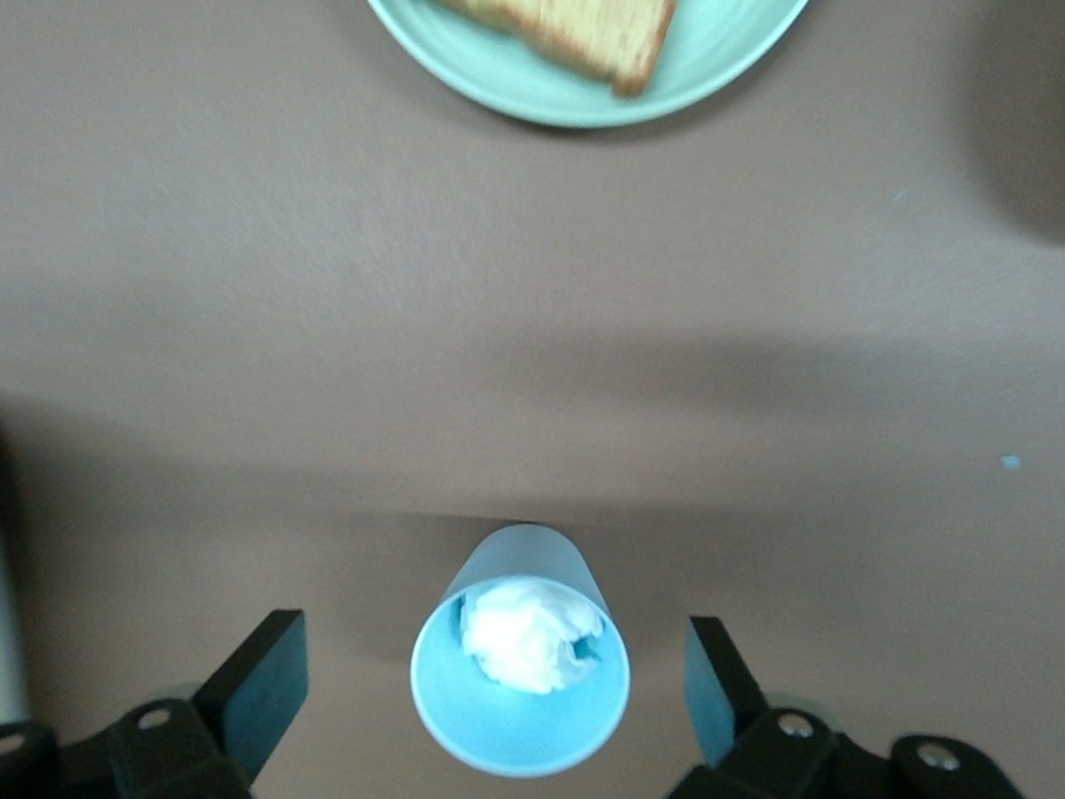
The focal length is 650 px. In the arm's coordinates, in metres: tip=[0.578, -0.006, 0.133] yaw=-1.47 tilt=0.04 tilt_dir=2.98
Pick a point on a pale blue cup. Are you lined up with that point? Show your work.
Pale blue cup: at (505, 731)
Where the gripper would land: (518, 503)
Gap right in the image ≈ -0.004 m
Gap up in the image ≈ -0.074 m
Image right, in the arm's axes = (cos(yaw), sin(yaw)) = (cos(-1.47), sin(-1.47)) = (0.101, -0.995)
Image up, in the arm's axes = (-sin(yaw), cos(yaw)) = (0.995, 0.101)
Move = gap right * image right + gap up * image up = -0.004 * (0.101, -0.995) + (-0.074) * (0.995, 0.101) = (-0.074, -0.003) m
New position = tip + move = (0.578, -0.006) + (-0.074, -0.003) = (0.504, -0.009) m
Distance to move = sqrt((-0.074)^2 + (-0.003)^2) = 0.074 m
Lined up (within 0.02 m)? 0.074 >= 0.02, so no
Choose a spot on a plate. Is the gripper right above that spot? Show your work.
Plate: at (719, 37)
Where the gripper would land: (518, 503)
Gap right in the image ≈ 0.087 m
Gap up in the image ≈ 0.197 m
Image right, in the arm's axes = (cos(yaw), sin(yaw)) = (cos(-1.47), sin(-1.47)) = (0.101, -0.995)
Image up, in the arm's axes = (-sin(yaw), cos(yaw)) = (0.995, 0.101)
Move = gap right * image right + gap up * image up = 0.087 * (0.101, -0.995) + 0.197 * (0.995, 0.101) = (0.205, -0.067) m
New position = tip + move = (0.578, -0.006) + (0.205, -0.067) = (0.783, -0.073) m
Distance to move = sqrt(0.205^2 + (-0.067)^2) = 0.216 m
Lined up (within 0.02 m)? 0.216 >= 0.02, so no
